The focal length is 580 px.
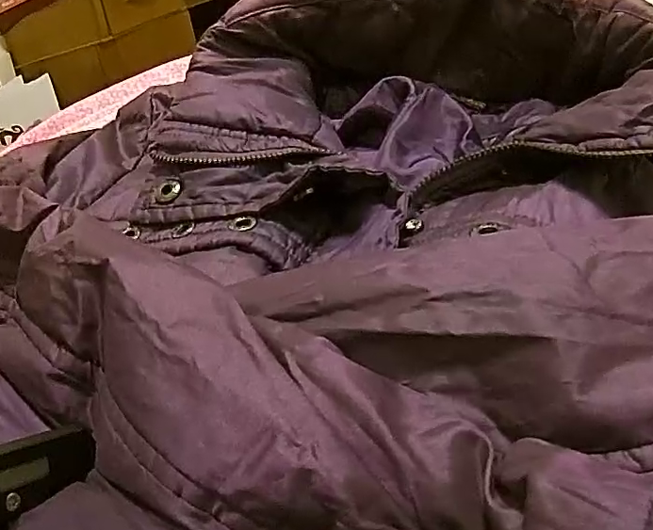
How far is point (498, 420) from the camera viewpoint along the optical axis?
0.407ft

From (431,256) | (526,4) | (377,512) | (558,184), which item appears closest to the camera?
(377,512)

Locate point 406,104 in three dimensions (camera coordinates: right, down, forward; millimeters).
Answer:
(37, -82, 282)

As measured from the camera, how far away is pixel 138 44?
1455 millimetres

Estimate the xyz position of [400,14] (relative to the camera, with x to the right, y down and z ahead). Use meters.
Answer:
(0.037, -0.145, 0.305)

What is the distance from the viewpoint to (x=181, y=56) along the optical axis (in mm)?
1579

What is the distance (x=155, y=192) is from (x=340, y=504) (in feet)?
0.629

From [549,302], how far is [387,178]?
0.095 metres

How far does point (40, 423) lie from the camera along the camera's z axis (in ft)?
0.540

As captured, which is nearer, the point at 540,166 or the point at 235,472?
the point at 235,472

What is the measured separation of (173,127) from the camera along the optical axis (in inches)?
10.73

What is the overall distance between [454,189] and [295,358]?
0.368 feet

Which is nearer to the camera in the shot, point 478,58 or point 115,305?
point 115,305

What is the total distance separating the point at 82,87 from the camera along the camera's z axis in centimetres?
150.4

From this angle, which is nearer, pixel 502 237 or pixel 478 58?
pixel 502 237

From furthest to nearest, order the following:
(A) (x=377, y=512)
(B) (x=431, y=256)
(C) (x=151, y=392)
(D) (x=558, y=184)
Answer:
1. (D) (x=558, y=184)
2. (B) (x=431, y=256)
3. (C) (x=151, y=392)
4. (A) (x=377, y=512)

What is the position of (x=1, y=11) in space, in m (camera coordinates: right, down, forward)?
(-0.990, -0.843, 1.456)

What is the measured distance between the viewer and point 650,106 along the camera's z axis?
0.184 meters

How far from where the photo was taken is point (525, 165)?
21.1 centimetres

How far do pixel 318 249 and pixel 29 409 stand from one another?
0.407 ft

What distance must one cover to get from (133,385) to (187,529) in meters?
0.041

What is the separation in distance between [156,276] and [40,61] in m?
1.731

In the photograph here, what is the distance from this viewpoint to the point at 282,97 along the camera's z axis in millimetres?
285
